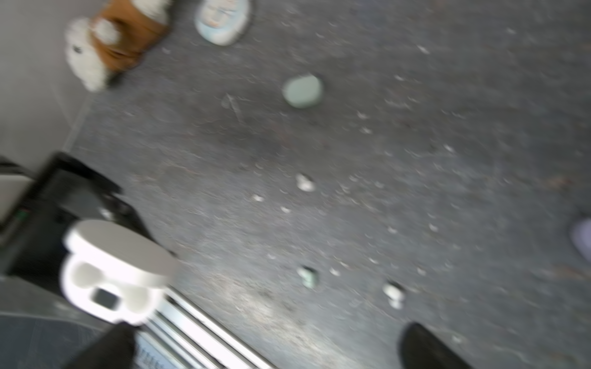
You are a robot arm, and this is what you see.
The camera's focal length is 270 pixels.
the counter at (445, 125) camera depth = 40.5 centimetres
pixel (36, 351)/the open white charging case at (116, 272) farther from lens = pixel (36, 351)
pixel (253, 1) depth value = 52.7 centimetres
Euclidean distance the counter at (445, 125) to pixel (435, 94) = 4.6 centimetres
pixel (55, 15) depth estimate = 54.0 centimetres
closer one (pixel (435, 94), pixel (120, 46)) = pixel (435, 94)
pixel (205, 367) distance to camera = 41.8 centimetres
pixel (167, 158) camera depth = 50.8 centimetres
